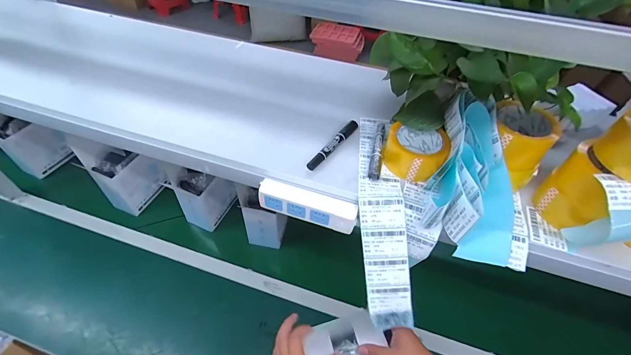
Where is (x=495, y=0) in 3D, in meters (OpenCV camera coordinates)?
(0.265, -0.261, 0.459)

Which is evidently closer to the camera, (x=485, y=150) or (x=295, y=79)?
(x=485, y=150)

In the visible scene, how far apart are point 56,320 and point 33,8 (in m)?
0.931

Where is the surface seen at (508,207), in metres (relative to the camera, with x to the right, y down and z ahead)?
(0.269, 0.042, 0.438)

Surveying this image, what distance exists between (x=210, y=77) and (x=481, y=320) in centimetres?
109.0

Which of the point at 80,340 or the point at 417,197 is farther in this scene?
the point at 80,340

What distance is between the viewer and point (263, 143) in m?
0.646

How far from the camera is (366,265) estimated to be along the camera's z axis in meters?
0.532

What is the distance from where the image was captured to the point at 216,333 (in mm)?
816

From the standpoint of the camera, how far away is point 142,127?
0.703m

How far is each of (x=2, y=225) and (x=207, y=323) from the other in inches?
31.32

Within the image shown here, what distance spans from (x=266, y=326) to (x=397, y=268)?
473 mm

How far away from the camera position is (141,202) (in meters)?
1.026

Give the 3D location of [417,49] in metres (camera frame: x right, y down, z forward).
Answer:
(0.155, -0.194, 0.473)

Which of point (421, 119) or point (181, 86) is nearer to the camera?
point (421, 119)

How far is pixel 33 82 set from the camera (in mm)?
722

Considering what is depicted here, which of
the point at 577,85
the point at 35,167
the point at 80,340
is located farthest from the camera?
the point at 35,167

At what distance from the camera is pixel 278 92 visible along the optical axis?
0.748 m

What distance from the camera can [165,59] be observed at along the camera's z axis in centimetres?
83.1

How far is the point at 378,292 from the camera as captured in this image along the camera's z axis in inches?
21.18

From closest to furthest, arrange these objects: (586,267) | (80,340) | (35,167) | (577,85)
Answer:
(586,267)
(577,85)
(80,340)
(35,167)

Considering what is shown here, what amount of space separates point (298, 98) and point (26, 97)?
0.608 meters

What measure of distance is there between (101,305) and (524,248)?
0.986m
